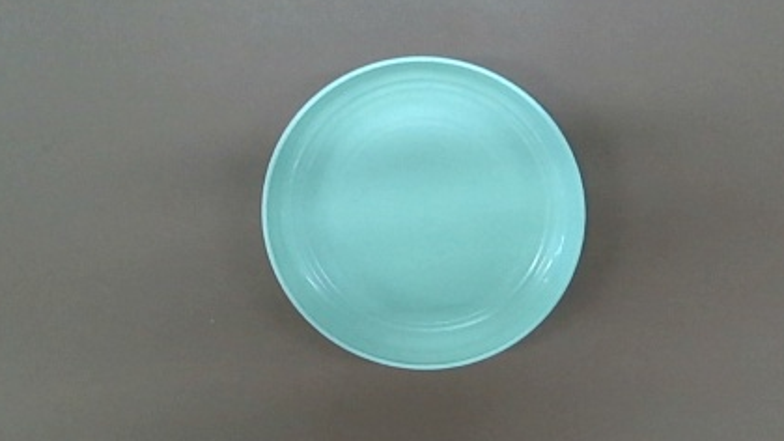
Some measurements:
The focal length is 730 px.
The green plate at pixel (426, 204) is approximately 0.20 meters in width.
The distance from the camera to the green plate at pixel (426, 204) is 0.46 meters.
